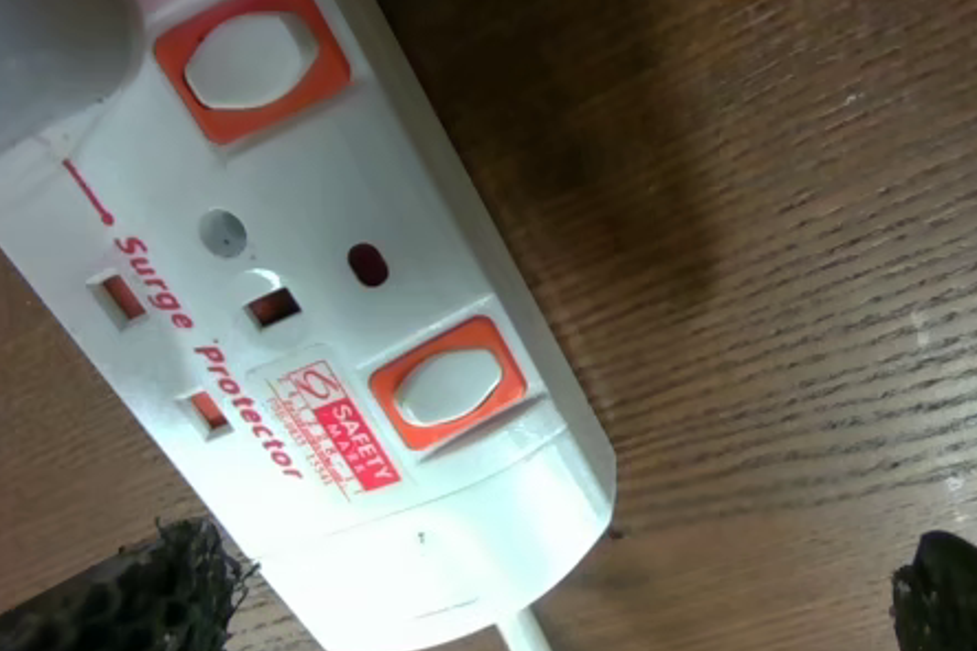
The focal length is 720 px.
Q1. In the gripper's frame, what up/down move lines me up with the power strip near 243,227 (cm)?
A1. The TCP, moving up or down in the tool frame to center on the power strip near 243,227, needs to go 3.8 cm up.

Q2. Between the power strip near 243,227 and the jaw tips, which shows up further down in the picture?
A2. In the picture, the jaw tips appear further down.

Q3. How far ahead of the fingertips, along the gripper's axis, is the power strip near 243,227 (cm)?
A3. Moving straight along its axis, the tool tip reaches the level of the power strip near 243,227 after 2.6 cm.

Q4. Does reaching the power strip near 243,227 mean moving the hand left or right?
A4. Aligning the TCP with the power strip near 243,227 requires a shift to the left.

